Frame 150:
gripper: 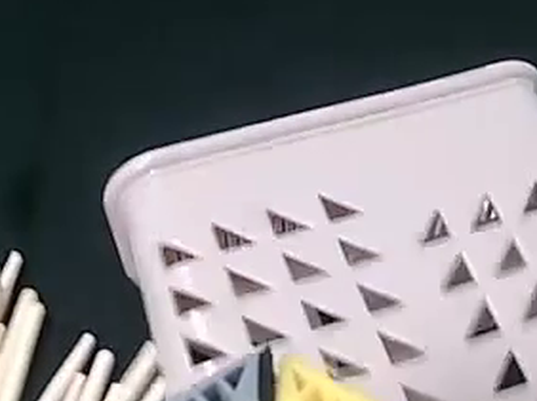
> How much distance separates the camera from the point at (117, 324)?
It's roughly 299 millimeters from the lens.
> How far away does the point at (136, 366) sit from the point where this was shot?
Roughly 288 millimeters from the viewpoint.
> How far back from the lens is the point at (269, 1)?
Estimated at 381 millimeters.
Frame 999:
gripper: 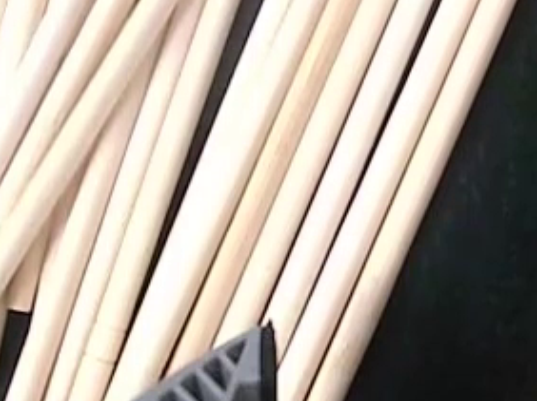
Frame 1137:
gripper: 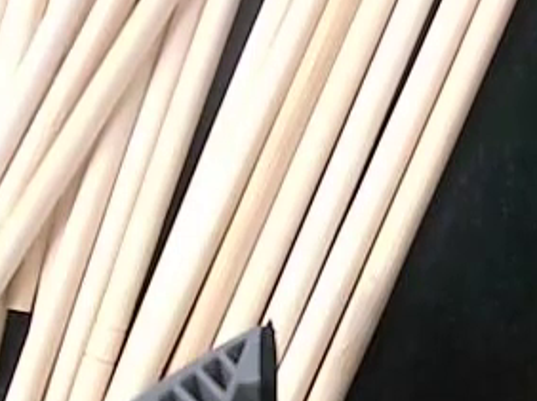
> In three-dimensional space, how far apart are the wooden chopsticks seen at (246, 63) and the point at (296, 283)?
Just about 42 millimeters.
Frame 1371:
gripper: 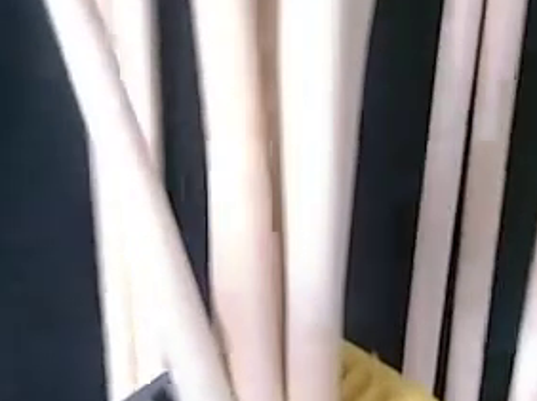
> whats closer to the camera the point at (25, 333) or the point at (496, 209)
It's the point at (496, 209).
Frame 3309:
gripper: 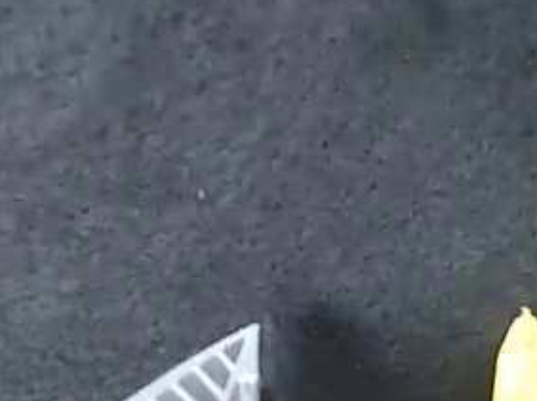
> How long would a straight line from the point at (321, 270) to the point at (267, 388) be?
roughly 21 millimeters
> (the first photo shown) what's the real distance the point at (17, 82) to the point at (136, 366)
They're about 137 millimeters apart.
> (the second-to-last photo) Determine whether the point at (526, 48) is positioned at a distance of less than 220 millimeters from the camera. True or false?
true
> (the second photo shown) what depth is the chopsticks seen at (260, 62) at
Roughly 159 millimeters from the viewpoint.
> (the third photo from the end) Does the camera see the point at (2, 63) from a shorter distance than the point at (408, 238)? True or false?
false
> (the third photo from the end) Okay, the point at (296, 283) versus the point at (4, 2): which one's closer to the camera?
The closer one is the point at (296, 283).
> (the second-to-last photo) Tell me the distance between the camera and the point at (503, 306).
The camera is 140 millimeters from the point at (503, 306).
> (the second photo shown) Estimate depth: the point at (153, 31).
The point at (153, 31) sits about 163 millimeters away.
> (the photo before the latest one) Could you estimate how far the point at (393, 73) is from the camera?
About 132 millimeters from the camera.
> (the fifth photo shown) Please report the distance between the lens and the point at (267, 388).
134 millimeters or so.
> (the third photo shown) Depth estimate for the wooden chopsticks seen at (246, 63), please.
It's about 160 millimeters away.
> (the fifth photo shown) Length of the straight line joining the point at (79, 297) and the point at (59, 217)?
About 13 millimeters.
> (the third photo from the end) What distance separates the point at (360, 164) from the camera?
150 millimeters, roughly.
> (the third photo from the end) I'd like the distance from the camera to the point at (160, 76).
Somewhere near 163 millimeters.
